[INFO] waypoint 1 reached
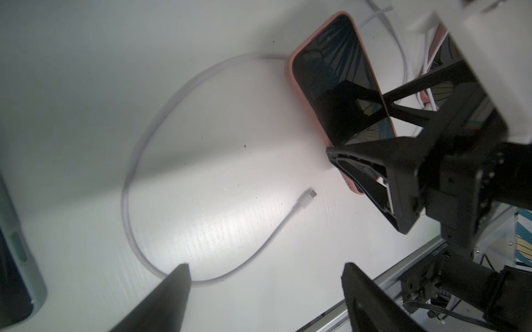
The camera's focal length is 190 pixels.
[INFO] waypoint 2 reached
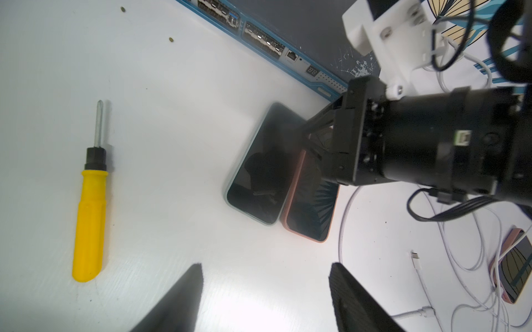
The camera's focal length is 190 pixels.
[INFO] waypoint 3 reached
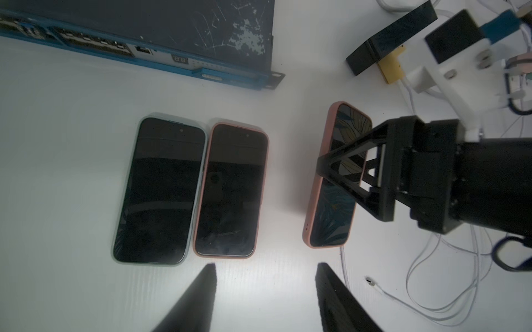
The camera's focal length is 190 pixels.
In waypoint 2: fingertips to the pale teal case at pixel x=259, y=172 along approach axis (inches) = 5.6
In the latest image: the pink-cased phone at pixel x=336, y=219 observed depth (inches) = 8.0
